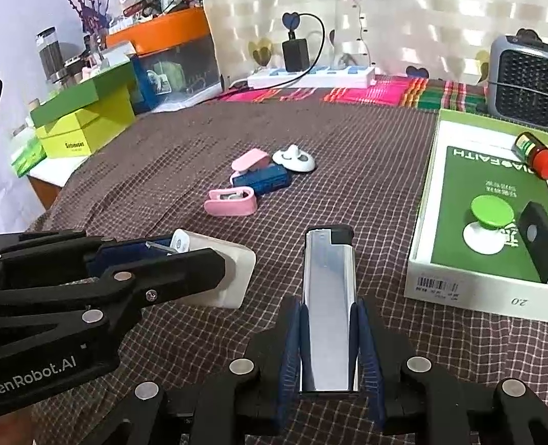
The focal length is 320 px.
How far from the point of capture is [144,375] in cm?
17.2

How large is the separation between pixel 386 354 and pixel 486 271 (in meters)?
0.147

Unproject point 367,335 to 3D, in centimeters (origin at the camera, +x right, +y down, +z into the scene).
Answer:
(2.8, 3.4, 8.8)

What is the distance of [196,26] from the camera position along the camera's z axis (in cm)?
57.9

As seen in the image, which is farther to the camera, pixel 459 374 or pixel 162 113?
pixel 162 113

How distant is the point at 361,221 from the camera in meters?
0.240

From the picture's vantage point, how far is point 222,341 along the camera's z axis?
0.599 feet

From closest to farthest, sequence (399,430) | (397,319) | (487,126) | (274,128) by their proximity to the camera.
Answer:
(399,430) → (397,319) → (487,126) → (274,128)

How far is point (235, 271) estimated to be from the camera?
0.470 feet

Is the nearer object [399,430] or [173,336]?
[399,430]

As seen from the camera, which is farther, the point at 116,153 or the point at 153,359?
the point at 116,153

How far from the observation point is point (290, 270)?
0.217m

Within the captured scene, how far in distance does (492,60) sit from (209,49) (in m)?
0.600

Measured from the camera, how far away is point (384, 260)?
0.671ft

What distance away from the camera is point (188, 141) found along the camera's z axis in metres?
0.427

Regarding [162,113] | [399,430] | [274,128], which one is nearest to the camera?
[399,430]

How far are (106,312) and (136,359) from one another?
4.89 inches

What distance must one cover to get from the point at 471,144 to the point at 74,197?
1.699 feet

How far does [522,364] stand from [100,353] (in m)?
0.196

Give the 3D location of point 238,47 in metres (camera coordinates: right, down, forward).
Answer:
(-0.097, -0.411, 0.661)

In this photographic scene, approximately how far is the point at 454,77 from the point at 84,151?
29.17 inches

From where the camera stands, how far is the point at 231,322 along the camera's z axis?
0.629 feet

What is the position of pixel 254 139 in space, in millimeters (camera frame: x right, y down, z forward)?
(-28, -107, 397)
